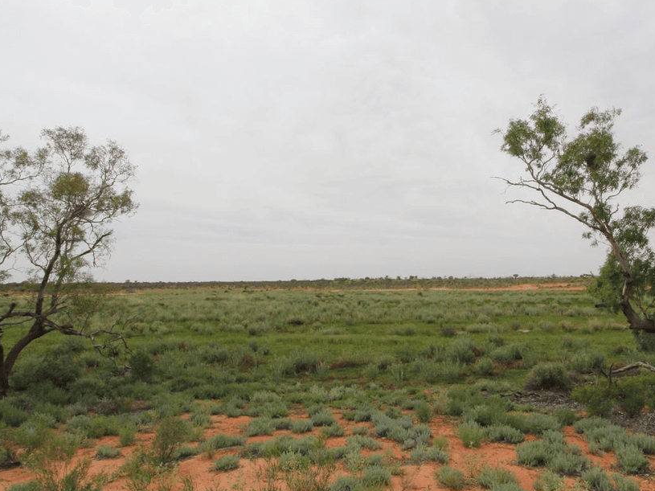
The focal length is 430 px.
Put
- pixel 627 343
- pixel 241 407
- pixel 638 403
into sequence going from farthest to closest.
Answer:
pixel 627 343
pixel 241 407
pixel 638 403

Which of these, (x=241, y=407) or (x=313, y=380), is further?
(x=313, y=380)

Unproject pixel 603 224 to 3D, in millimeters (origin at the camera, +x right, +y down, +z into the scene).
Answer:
(7896, -563, 12374)

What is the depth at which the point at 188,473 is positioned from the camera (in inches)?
301

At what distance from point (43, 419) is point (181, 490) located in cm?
653

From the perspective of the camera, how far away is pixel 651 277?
1217 centimetres

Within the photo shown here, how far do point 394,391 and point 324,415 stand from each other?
377 cm

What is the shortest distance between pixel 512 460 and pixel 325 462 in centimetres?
501

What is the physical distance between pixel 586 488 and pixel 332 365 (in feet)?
41.8

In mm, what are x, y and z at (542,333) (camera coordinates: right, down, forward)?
(11324, 4723, 22720)

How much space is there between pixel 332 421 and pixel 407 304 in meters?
28.3

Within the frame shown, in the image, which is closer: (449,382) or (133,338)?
(449,382)

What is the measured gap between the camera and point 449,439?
9.70m

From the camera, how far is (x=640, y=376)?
1245cm

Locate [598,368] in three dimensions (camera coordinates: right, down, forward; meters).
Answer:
(9.51, 4.36, 15.08)

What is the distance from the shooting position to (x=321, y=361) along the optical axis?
18.2 metres

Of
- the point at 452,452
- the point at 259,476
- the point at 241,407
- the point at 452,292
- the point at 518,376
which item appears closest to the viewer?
the point at 259,476

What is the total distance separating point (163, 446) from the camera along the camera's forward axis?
8412 millimetres

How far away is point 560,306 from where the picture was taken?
109 feet

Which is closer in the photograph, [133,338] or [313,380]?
[313,380]

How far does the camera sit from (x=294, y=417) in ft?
38.5

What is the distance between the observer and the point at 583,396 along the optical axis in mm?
11274

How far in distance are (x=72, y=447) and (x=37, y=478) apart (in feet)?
3.25
